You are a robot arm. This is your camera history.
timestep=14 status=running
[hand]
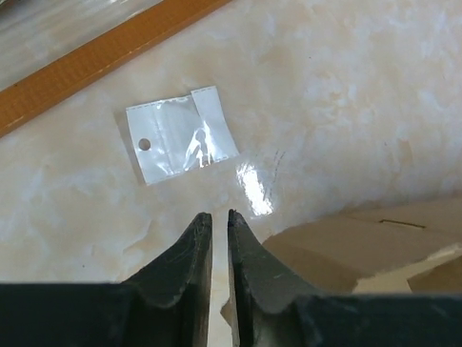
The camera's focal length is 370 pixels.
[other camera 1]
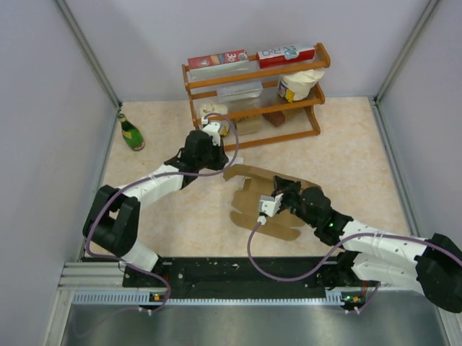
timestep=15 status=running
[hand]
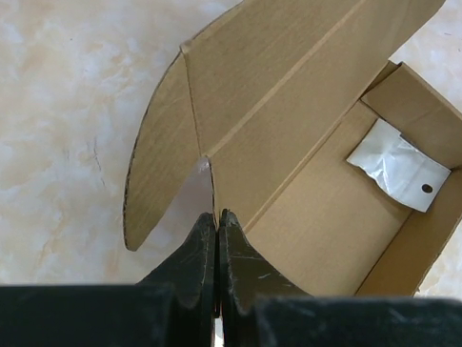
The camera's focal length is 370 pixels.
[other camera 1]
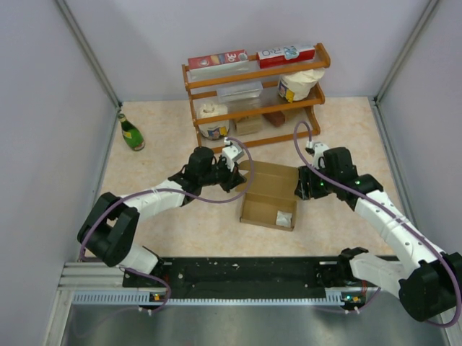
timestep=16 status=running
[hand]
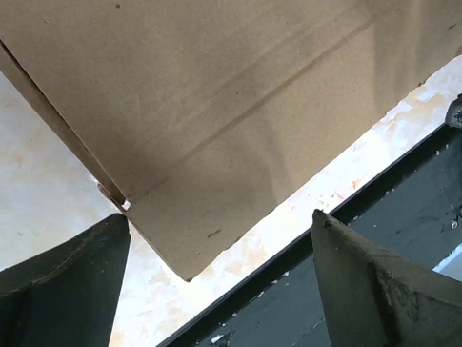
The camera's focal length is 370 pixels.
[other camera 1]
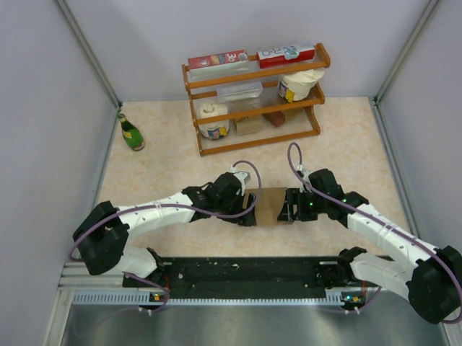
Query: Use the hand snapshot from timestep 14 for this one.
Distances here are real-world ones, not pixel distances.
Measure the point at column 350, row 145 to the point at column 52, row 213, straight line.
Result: They're about 0.217 m apart.
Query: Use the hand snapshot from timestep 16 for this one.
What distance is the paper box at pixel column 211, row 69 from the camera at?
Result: Maybe 0.127 m.
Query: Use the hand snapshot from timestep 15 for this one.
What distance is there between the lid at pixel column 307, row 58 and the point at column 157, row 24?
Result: That's roughly 0.180 m.
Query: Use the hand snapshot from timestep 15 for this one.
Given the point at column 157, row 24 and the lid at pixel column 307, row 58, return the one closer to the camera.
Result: Should be the lid at pixel column 307, row 58.
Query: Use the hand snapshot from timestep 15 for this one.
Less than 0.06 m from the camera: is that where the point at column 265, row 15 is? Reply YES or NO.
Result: NO
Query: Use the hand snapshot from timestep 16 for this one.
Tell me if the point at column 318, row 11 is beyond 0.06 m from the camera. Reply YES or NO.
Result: YES
